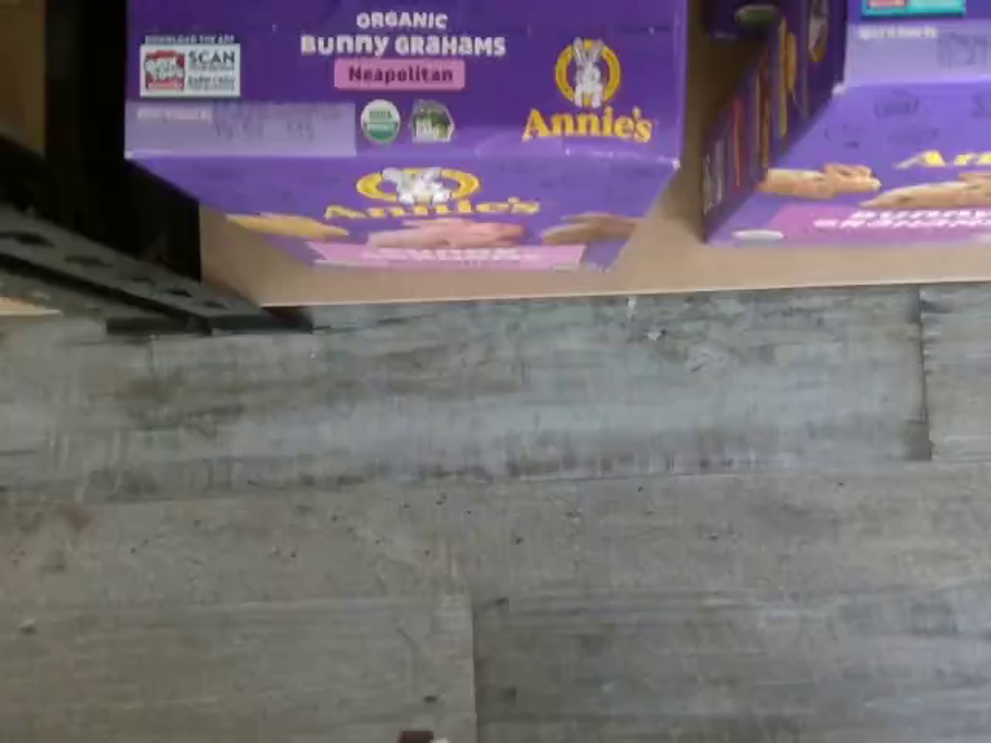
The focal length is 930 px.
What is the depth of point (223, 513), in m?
0.50
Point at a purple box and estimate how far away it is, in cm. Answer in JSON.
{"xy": [431, 132], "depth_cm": 22.7}
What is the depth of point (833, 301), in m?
0.49
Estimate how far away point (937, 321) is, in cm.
48.8
